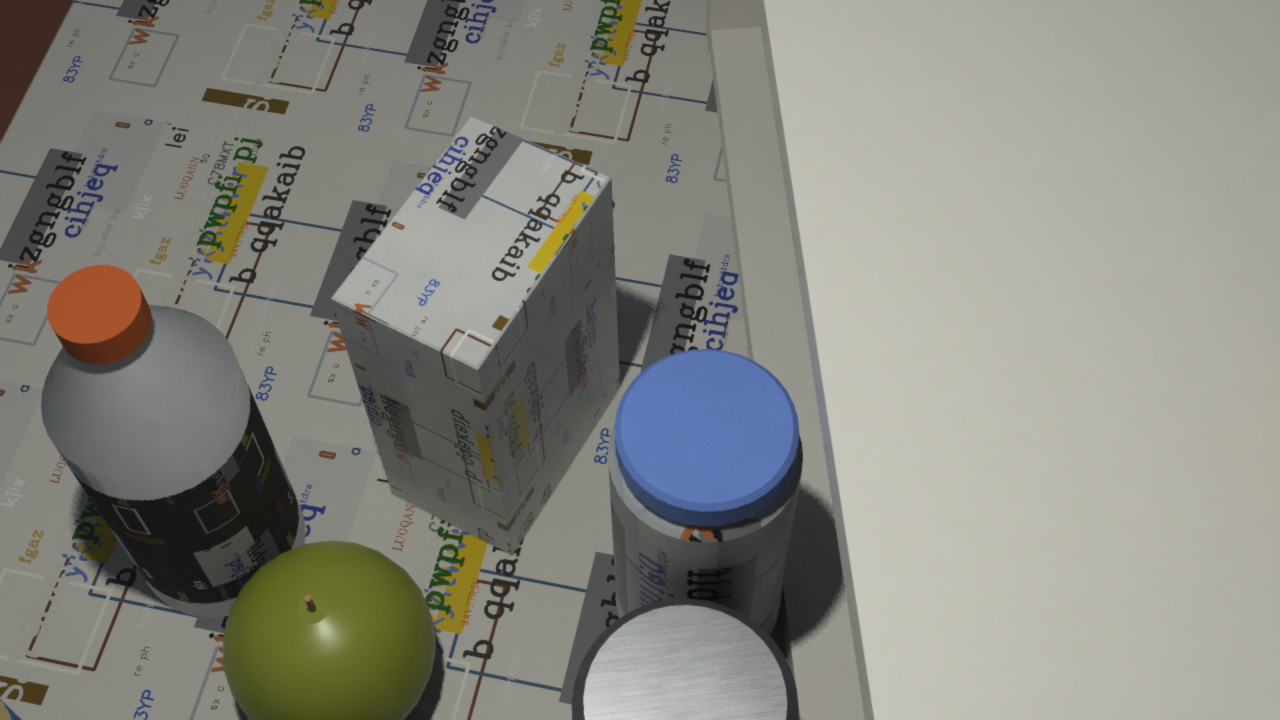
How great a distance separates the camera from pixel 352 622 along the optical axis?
1.940ft

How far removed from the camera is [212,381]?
1.858 ft

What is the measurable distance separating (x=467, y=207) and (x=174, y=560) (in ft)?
0.576

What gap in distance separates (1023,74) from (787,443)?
15.2 centimetres

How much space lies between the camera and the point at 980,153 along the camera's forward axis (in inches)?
21.55

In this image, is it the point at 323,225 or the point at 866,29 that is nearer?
the point at 866,29

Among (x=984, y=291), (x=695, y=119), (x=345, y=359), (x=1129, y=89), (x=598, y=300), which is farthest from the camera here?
(x=695, y=119)

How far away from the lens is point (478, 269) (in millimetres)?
570

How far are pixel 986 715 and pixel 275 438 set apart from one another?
1.204ft

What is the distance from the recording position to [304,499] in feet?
2.280

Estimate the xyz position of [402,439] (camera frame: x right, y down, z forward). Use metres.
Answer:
(-0.092, 0.031, 0.638)

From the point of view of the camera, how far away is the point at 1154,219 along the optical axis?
533mm

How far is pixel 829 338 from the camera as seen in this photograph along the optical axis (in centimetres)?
51.1

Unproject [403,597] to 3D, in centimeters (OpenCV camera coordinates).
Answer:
(-8.7, 8.7, 60.8)

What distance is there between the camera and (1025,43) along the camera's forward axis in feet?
1.875

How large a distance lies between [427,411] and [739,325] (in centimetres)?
18.5

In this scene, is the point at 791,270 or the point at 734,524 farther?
the point at 791,270
